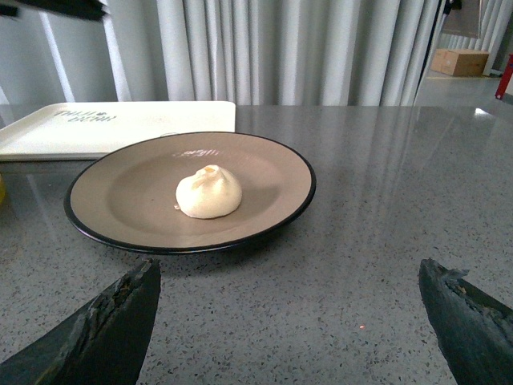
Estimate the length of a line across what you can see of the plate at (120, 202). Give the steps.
Actual size ≈ 21.2 cm
Edge pixels: (64, 203), (315, 182)
Size in pixels = √((315 − 64)² + (203 − 182)²) = 252 px
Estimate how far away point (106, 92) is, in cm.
73.6
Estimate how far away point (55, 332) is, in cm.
6.7
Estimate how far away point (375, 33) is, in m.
0.656
